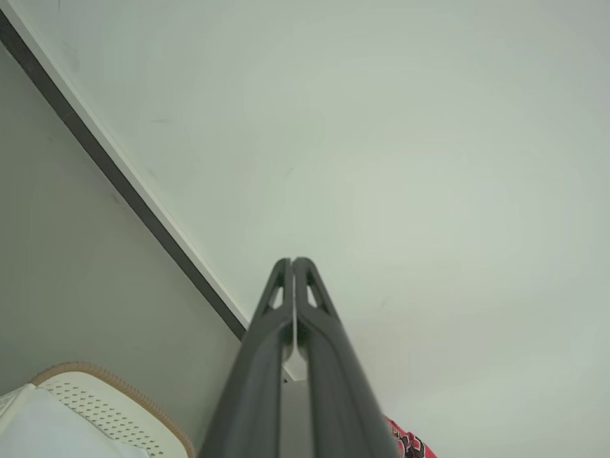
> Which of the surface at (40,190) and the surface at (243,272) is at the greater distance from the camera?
The surface at (243,272).
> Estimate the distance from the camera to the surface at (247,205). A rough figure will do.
0.69m.
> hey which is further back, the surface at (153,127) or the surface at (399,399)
The surface at (399,399).
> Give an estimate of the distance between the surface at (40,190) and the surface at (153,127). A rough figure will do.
0.23m.
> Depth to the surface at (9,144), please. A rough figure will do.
0.49m.
